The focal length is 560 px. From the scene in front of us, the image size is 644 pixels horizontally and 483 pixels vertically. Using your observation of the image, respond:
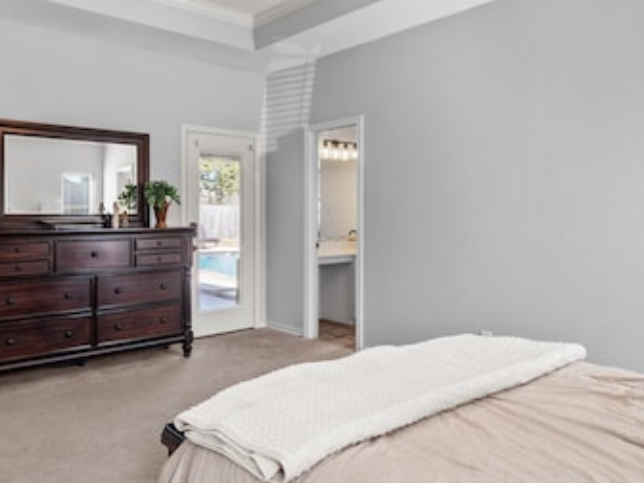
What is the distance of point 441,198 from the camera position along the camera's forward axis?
4.36 metres

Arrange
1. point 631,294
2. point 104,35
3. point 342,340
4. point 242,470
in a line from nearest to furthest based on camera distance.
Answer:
1. point 242,470
2. point 631,294
3. point 104,35
4. point 342,340

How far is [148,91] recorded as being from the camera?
4849 mm

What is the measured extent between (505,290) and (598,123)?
1.21m

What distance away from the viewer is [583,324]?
3.64 metres

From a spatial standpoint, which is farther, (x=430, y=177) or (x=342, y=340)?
(x=342, y=340)

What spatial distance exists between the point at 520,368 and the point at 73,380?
316 cm

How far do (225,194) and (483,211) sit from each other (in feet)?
8.24

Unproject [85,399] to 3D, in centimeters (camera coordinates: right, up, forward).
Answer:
(-152, -101, 347)

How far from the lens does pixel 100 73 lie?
4.53 metres

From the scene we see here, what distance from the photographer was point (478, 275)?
4.14m

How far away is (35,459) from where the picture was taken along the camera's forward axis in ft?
8.59

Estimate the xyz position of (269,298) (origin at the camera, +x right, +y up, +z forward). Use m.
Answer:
(-0.56, -0.58, 5.76)

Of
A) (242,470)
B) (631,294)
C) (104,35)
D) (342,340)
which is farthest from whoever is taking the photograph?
(342,340)

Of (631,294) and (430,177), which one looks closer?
(631,294)

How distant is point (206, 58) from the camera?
5.15 m

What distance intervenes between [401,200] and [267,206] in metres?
1.66

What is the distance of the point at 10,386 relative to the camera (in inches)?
145

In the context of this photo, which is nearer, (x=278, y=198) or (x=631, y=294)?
(x=631, y=294)

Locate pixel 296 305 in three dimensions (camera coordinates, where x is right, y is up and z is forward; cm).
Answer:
(-27, -62, 548)

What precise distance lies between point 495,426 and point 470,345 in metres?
0.65

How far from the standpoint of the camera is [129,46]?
185 inches

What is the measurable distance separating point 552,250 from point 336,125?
217 cm
